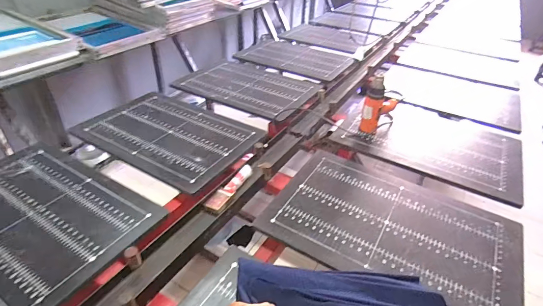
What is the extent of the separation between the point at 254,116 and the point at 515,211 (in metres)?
1.954

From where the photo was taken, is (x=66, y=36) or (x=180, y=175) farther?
(x=66, y=36)

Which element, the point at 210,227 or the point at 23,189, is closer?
the point at 210,227

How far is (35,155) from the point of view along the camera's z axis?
106.7 centimetres

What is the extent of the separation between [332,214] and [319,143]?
0.537 metres

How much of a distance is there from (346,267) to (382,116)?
0.762 meters

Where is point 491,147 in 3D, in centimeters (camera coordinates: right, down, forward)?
(80.1, -2.1, 118.4)

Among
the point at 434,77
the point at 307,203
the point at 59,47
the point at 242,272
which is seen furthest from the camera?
the point at 434,77

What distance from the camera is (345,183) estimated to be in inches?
39.15

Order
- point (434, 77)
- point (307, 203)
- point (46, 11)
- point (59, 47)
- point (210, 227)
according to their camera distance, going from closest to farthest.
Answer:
point (210, 227) → point (307, 203) → point (59, 47) → point (434, 77) → point (46, 11)

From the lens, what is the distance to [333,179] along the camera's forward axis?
3.307ft

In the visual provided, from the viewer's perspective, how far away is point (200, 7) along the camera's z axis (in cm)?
239.2

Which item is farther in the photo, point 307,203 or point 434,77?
point 434,77

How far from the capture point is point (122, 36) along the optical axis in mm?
1899

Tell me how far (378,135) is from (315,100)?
0.313 m

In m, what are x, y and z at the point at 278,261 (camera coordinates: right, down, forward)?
(0.017, 0.271, 0.810)

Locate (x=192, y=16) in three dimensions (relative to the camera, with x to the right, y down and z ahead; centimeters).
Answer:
(-57.2, -98.3, 234.5)

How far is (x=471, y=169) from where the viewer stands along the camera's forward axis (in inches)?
43.04

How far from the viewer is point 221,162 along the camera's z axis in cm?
107.7

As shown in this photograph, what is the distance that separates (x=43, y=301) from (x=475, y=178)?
1.228 m

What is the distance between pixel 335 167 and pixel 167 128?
0.642 metres

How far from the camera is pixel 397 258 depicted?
77.7cm

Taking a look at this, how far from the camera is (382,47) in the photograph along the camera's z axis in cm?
223.7
